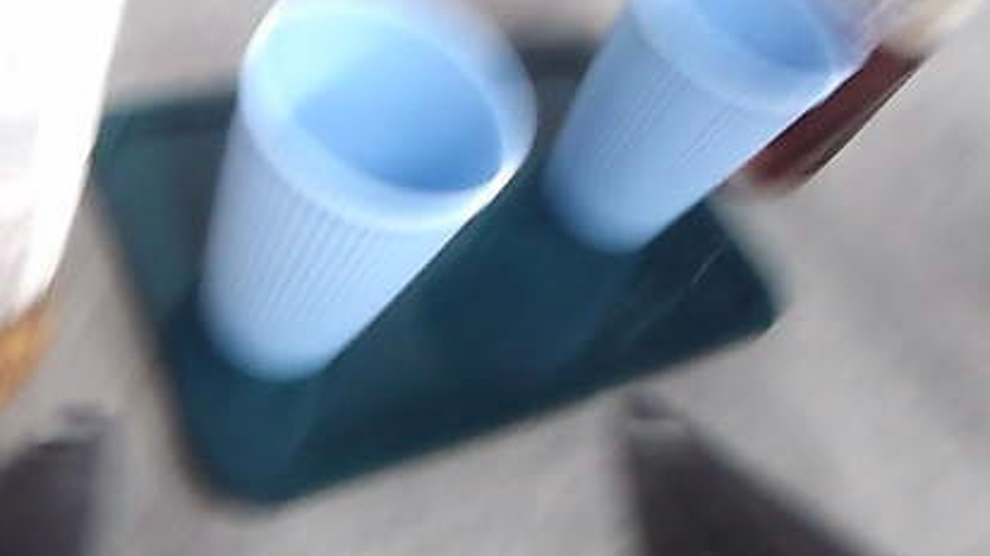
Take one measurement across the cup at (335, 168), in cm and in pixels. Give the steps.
Physical size ≈ 7.7 cm
Opposite edges: (240, 75), (430, 261)
Apparent size = √((430 − 240)² + (261 − 75)²) = 266 px
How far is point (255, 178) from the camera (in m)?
0.307
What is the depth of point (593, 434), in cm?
42.0
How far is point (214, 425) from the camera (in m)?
0.363
